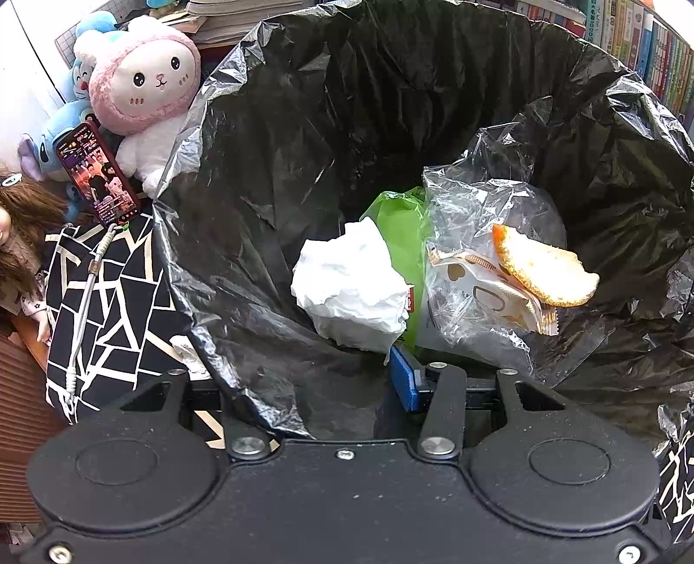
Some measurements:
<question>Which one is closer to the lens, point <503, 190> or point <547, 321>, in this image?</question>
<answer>Point <547, 321>.</answer>
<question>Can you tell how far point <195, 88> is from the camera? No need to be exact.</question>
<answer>37 centimetres.</answer>
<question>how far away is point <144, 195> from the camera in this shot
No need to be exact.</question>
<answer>39 centimetres.</answer>
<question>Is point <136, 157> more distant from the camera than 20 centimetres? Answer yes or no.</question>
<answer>Yes.</answer>
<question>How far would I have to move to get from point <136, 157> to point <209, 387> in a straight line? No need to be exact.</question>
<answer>41 centimetres.</answer>
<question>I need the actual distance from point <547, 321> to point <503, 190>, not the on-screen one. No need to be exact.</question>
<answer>8 centimetres.</answer>
